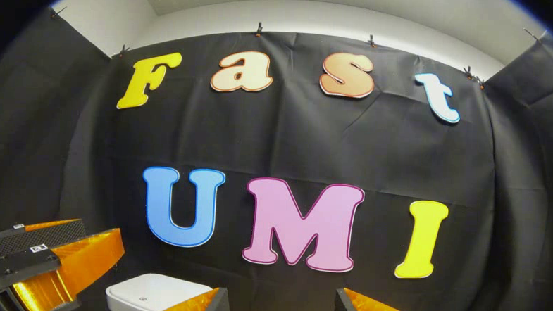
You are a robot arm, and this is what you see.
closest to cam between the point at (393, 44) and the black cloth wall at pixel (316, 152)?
black cloth wall at pixel (316, 152)
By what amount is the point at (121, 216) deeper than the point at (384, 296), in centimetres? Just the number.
14.0
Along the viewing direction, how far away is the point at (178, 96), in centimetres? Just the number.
79.2
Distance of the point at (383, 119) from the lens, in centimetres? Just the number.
75.0
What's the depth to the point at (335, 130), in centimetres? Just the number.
74.4
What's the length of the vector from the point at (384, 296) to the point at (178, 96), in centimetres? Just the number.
111.8
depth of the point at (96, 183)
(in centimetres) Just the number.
70.9
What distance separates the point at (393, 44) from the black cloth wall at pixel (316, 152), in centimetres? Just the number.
87.1
